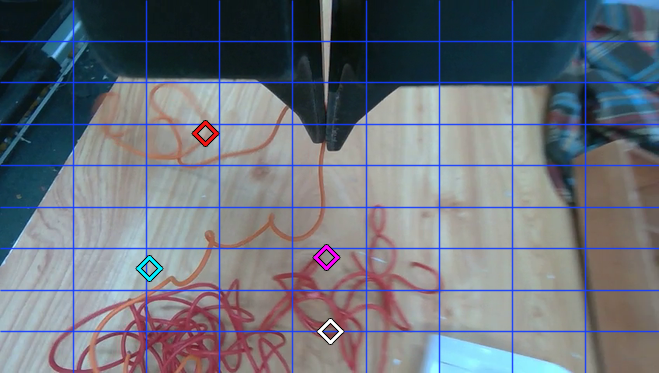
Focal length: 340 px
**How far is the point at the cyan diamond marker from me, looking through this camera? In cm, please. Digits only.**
19.6

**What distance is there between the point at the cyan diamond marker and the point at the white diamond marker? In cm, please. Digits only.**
11.8

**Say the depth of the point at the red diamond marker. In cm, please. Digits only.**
24.3

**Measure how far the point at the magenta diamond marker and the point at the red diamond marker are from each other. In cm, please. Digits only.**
12.5

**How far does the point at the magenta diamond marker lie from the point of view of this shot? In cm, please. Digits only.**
23.7

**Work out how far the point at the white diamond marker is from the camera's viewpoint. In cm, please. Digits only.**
21.7

